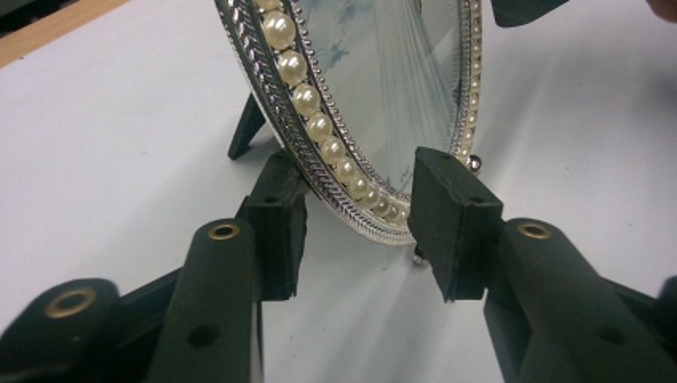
(1) Depth check: is pixel <368, 356> in front of pixel <503, 61> from the camera's point of view? Reply YES or NO.
Solution: YES.
(2) Estimate depth: pixel <596, 19>. Round it.
Solution: 27 cm.
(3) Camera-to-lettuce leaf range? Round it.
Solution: Not in frame.
(4) Which of the dark back leg and pixel <328, 34> is the camera farther from?
Solution: The dark back leg.
